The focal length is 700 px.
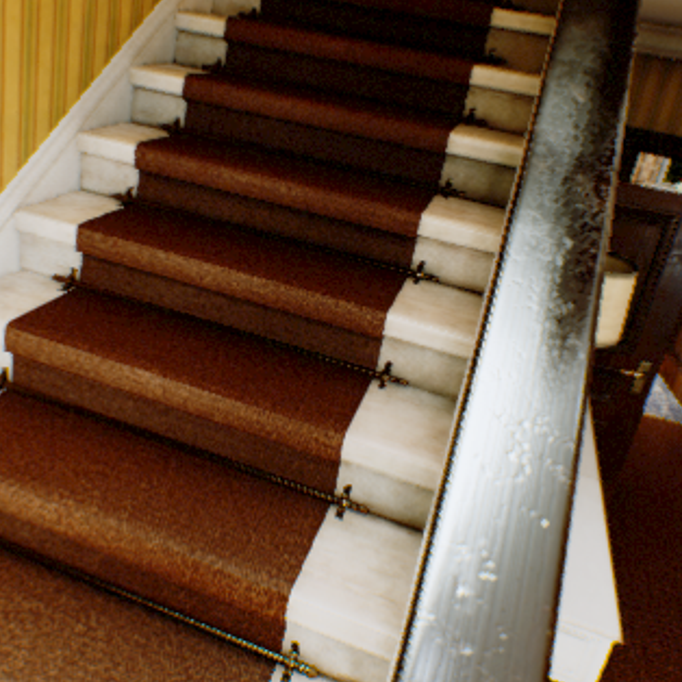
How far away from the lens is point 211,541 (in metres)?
1.77

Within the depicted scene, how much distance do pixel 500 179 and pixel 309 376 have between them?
107cm

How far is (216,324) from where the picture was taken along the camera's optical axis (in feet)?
7.45

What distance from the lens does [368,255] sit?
95.3 inches

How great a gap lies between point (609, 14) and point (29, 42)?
5.82ft

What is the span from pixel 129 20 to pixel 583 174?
2217 millimetres

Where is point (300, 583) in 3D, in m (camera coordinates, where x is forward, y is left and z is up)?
(1.74, 0.10, -0.56)

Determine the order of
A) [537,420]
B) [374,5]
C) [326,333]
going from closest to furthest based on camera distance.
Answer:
[537,420] → [326,333] → [374,5]

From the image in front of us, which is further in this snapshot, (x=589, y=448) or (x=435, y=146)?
(x=589, y=448)

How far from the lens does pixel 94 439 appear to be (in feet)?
6.65

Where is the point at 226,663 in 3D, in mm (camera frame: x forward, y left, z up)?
(1769, 283, -761)

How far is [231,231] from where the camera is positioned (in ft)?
8.12

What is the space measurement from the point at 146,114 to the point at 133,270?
2.89ft

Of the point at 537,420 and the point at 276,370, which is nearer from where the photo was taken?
the point at 537,420

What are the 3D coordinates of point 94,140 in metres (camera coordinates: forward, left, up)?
(2.49, 0.93, 0.76)

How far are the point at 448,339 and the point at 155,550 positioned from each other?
0.98 metres

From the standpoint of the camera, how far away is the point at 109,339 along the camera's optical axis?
6.82ft

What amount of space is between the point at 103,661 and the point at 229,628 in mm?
307

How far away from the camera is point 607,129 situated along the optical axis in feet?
3.58

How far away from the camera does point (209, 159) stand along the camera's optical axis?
2411 mm

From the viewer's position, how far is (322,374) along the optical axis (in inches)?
84.4

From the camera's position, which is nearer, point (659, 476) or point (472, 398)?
point (472, 398)

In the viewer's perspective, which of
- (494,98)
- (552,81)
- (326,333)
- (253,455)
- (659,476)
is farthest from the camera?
(659,476)
